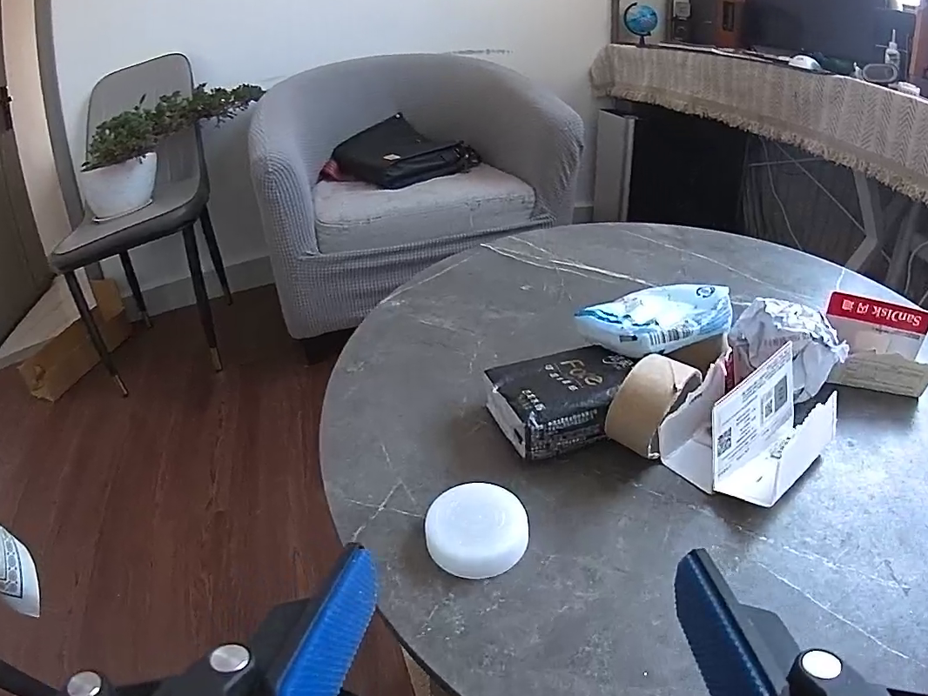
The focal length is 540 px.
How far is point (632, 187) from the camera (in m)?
1.54
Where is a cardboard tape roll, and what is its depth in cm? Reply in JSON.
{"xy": [662, 383], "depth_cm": 21.6}
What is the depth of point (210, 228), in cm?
131.1
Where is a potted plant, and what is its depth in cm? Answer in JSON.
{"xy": [120, 170], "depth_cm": 90.2}
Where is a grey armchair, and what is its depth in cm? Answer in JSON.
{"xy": [342, 241], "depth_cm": 99.9}
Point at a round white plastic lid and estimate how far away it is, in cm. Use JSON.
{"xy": [478, 524], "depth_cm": 19.8}
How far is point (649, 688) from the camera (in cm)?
15.6
